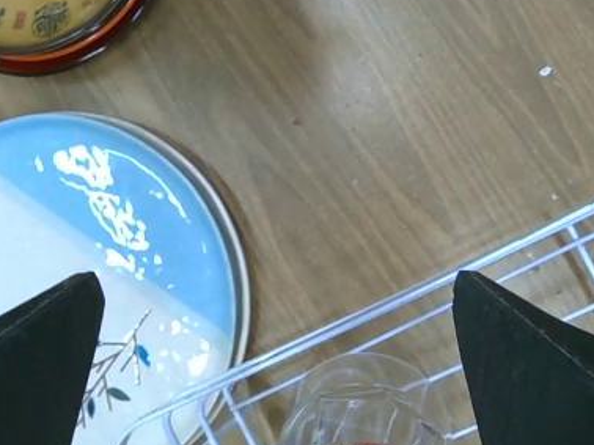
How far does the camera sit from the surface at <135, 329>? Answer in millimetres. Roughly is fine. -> 338 mm
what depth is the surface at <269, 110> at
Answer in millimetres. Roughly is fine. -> 339 mm
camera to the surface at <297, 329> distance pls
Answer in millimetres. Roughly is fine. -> 342 mm
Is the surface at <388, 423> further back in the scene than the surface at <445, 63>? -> no
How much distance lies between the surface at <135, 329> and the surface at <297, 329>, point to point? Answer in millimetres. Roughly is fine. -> 88 mm
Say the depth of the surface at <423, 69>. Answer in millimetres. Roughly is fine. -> 325 mm
